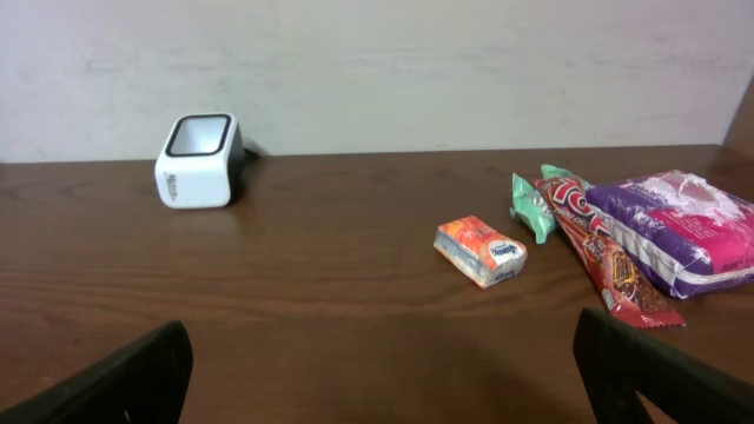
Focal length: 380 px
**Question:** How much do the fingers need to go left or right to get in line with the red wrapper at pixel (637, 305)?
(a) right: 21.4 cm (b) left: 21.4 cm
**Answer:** a

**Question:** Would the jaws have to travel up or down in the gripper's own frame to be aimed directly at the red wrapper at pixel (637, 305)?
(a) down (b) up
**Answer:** a

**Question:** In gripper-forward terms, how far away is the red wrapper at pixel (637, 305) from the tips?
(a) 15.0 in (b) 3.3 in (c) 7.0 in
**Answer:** c

